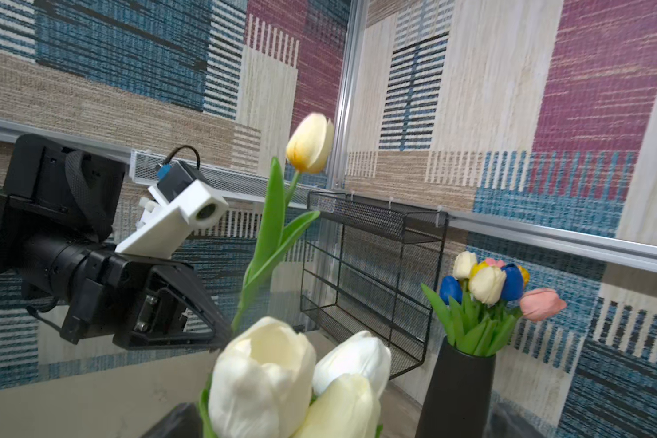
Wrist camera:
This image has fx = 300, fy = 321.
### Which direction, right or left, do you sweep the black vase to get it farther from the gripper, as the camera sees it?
Right

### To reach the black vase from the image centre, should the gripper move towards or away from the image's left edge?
Away from

